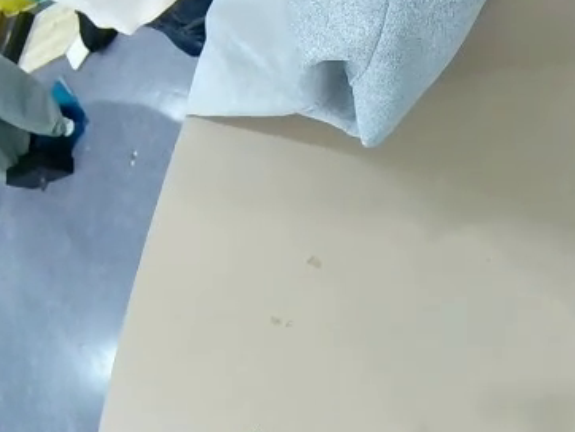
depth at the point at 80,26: 79.2in
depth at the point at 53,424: 74.5in
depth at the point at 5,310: 82.8in
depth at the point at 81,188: 76.3in
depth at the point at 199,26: 27.2in
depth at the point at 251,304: 18.8in
